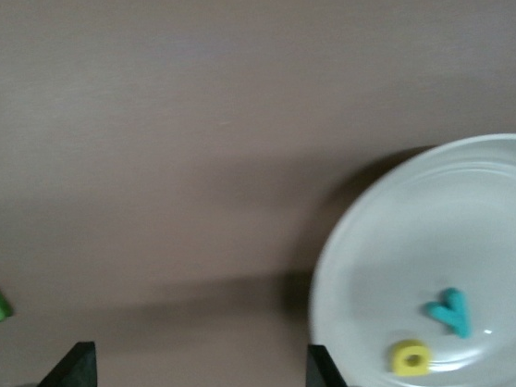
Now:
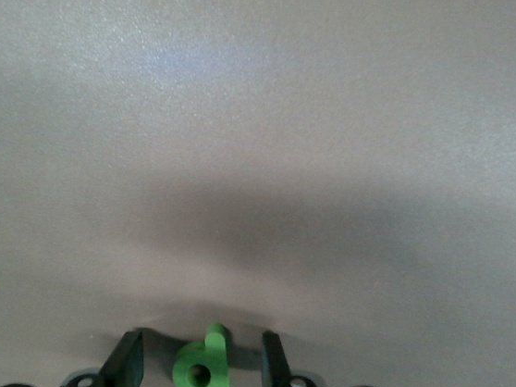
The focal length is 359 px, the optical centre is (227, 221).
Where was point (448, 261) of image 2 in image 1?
[84, 182]
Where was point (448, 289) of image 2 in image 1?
[96, 199]
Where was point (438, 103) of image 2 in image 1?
[19, 94]
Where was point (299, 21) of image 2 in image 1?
out of view
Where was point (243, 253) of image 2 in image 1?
out of view
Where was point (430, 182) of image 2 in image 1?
[44, 141]
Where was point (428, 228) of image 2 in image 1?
[60, 167]
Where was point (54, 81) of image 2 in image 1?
out of view
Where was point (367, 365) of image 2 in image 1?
[81, 266]
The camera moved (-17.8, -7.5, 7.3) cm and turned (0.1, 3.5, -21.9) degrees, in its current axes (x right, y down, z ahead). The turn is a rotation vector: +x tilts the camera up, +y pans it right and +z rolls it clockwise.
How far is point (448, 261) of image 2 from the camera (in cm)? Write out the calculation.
Same point in image 1: (84, 182)
Lens distortion: small
With the camera's turn undone = (84, 182) rotated by (-0.1, -3.5, 21.9) degrees = (84, 126)
Disparity in x = 84 - 448 = -364 px
Pixels from centre = 84 - 227 = -143 px
Depth = (focal length * move right - pixels from centre * move ahead) / disparity = (359 * (-17.8) - (-143) * 7.3) / (-364) = (-6390.2 - (-1043.9)) / (-364) = -5346.3 / (-364) = 14.7 cm
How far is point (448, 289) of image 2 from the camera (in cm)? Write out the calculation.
Same point in image 1: (96, 199)
Lens distortion: small
With the camera's turn undone = (96, 199) rotated by (-0.1, -3.5, 21.9) degrees = (89, 147)
Disparity in x = 89 - 448 = -359 px
Pixels from centre = 89 - 227 = -138 px
Depth = (focal length * move right - pixels from centre * move ahead) / disparity = (359 * (-17.8) - (-138) * 7.3) / (-359) = (-6390.2 - (-1007.4)) / (-359) = -5382.8 / (-359) = 15.0 cm
